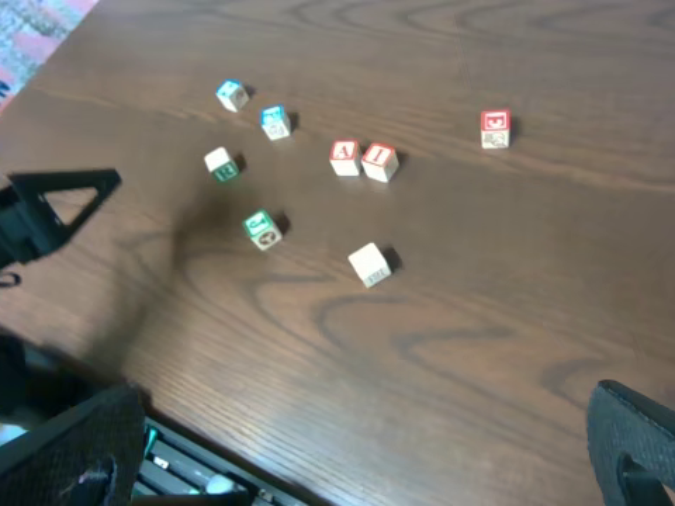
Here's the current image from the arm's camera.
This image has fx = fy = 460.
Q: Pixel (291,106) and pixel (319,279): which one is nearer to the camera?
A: pixel (319,279)
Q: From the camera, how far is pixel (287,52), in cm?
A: 71.7 cm
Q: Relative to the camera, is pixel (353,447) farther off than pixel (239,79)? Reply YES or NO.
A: NO
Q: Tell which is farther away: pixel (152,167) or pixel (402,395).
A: pixel (152,167)
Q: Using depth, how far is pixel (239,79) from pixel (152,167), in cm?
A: 19.4 cm
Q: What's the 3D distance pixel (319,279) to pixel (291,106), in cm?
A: 28.3 cm
